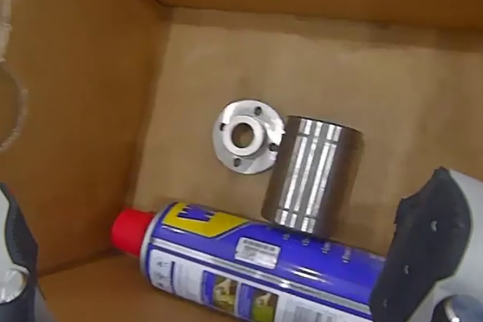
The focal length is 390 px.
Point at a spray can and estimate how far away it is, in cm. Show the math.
Pixel: (299, 287)
Endpoints: (234, 315), (264, 224)
Apparent size = sqrt((264 - 234)**2 + (315 - 224)**2) = 96 px
Physical size ~ 6.0 cm
Depth = focal length * physical size / apparent size = 390 * 6.0 / 96 = 24.4 cm
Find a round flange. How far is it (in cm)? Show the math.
Pixel: (249, 128)
Endpoints: (235, 171), (257, 100)
Apparent size = sqrt((257 - 235)**2 + (171 - 100)**2) = 74 px
Physical size ~ 5.6 cm
Depth = focal length * physical size / apparent size = 390 * 5.6 / 74 = 29.5 cm
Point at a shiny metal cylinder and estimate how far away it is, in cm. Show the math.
Pixel: (307, 188)
Endpoints: (295, 231), (326, 121)
Apparent size = sqrt((326 - 295)**2 + (231 - 121)**2) = 114 px
Physical size ~ 7.0 cm
Depth = focal length * physical size / apparent size = 390 * 7.0 / 114 = 23.9 cm
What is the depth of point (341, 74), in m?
0.28
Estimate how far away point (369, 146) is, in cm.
27.0
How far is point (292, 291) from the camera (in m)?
0.23
